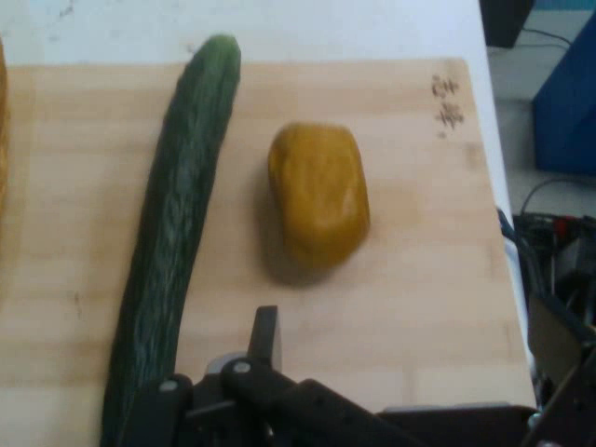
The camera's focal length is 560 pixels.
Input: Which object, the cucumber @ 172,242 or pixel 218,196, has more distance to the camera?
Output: pixel 218,196
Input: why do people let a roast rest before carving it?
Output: resting lets the juices settle back into the meat so fewer run out when you cut it.
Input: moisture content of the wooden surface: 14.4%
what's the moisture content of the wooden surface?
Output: 14.4%
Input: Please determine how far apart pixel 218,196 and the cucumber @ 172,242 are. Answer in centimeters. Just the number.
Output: 6.3
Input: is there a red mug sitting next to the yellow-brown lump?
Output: no, there isn't
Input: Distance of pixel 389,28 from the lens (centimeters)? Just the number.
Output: 45.5
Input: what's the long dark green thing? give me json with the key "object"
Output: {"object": "cucumber"}
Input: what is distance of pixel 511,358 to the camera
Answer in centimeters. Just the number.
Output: 33.6
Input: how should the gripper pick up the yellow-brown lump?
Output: close gently on its two narrower sides around the middle so it doesn't roll or get bruised.
